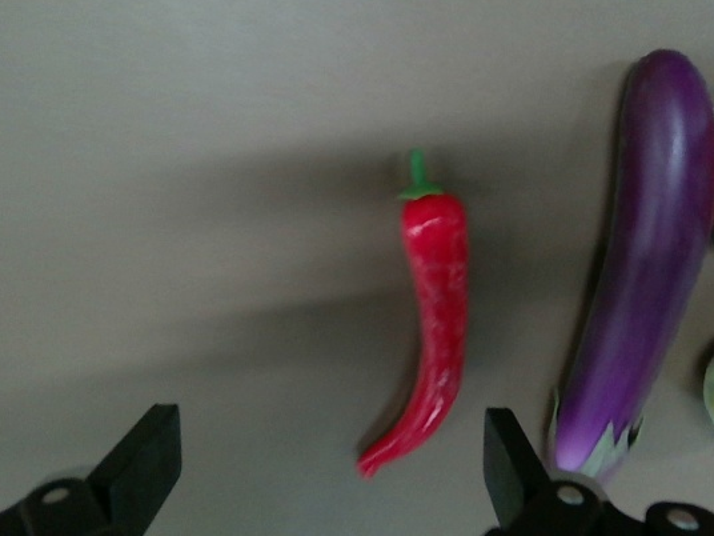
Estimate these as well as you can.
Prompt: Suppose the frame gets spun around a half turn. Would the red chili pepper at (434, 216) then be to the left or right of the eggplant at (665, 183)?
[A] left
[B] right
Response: B

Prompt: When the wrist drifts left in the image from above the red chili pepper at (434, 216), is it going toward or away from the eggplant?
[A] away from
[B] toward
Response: A

